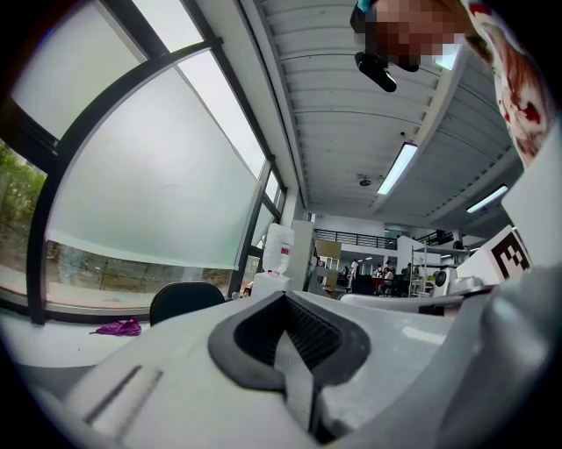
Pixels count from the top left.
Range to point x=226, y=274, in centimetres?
140.6cm
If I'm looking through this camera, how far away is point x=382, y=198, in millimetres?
2434mm
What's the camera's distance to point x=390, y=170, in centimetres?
150.6cm
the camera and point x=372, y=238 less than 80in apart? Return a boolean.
false
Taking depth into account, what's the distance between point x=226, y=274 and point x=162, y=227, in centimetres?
91.6cm
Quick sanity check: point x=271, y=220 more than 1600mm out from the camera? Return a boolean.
true
